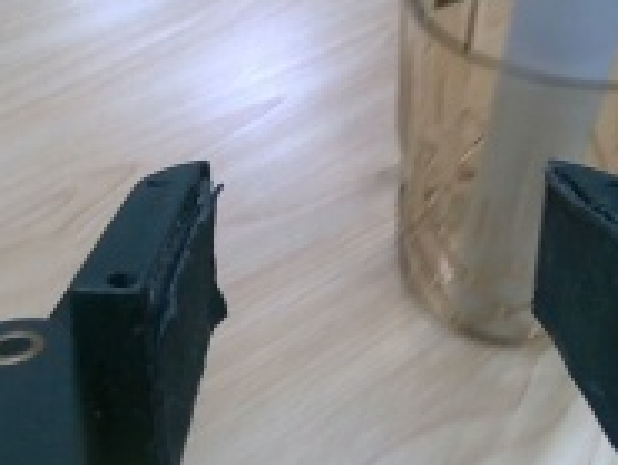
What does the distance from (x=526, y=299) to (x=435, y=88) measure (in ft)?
0.233

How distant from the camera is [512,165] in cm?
17.4

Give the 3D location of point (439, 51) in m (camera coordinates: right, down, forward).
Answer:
(0.030, -0.042, 0.166)

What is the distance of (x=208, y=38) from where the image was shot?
0.340 metres

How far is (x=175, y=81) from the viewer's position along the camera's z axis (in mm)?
316

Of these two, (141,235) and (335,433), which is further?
(335,433)

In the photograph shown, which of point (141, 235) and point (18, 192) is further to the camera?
point (18, 192)

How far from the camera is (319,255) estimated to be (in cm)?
24.8

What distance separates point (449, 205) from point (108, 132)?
0.522ft

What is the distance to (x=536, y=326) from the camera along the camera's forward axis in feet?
0.718

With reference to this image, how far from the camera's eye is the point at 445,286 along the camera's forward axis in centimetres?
21.7

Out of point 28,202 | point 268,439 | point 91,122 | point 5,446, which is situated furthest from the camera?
point 91,122

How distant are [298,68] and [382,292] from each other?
0.129 metres

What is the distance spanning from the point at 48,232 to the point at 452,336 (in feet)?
0.469

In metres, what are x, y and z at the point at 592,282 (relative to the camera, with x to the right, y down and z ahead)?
(0.034, 0.006, 0.088)

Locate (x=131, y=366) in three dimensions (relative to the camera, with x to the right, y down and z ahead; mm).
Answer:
(-18, 13, 74)

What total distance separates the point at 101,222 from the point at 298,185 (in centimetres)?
7.3

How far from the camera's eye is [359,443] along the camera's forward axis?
0.203 m

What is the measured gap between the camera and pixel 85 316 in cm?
7.2

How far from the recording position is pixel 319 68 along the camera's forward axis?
1.059ft

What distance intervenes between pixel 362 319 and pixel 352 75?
0.133 metres

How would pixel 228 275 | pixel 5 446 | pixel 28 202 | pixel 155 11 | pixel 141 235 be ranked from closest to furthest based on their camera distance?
pixel 5 446 → pixel 141 235 → pixel 228 275 → pixel 28 202 → pixel 155 11

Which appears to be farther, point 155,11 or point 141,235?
point 155,11
